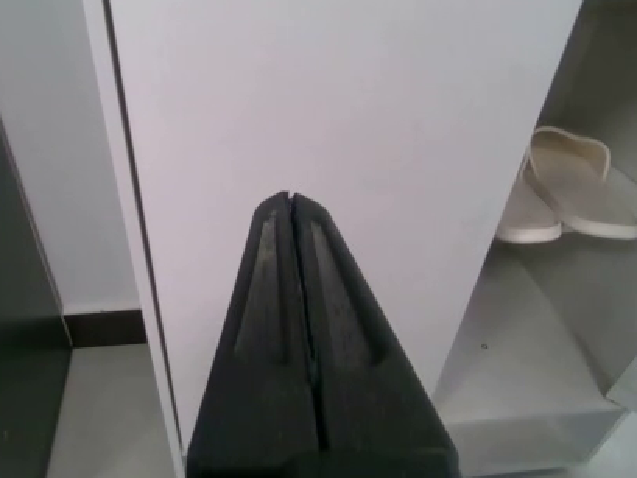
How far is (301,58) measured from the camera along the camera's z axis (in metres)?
0.251

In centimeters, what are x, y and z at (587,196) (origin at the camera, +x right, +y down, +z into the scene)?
(23.0, -3.7, 47.0)

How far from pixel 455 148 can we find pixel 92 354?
1.930 ft

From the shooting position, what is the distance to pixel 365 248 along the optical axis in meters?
0.339

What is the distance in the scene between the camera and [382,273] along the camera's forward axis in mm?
356

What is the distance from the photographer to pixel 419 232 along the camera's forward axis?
13.38 inches

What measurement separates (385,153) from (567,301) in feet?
1.385

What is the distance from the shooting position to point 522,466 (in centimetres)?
60.9

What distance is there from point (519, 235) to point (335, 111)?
22.0cm

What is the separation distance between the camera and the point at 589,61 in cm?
57.1

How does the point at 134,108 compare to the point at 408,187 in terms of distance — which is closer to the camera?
the point at 134,108

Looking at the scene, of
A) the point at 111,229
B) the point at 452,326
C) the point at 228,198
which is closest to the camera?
the point at 228,198

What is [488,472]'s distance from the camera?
0.606 metres

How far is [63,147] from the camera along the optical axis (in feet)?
1.683

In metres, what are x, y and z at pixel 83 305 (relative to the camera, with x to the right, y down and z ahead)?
(-0.316, 0.090, 0.648)

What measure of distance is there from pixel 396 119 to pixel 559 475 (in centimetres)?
53.9

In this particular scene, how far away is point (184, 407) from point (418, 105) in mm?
297

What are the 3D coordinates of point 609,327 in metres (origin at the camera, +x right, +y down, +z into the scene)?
(0.291, 0.089, 0.555)

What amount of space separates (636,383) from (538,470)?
16.9 centimetres

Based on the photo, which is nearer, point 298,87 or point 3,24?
point 298,87

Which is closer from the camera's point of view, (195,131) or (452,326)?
(195,131)

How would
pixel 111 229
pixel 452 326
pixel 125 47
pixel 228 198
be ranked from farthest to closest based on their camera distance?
pixel 111 229 → pixel 452 326 → pixel 228 198 → pixel 125 47

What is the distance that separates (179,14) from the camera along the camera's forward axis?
226 millimetres
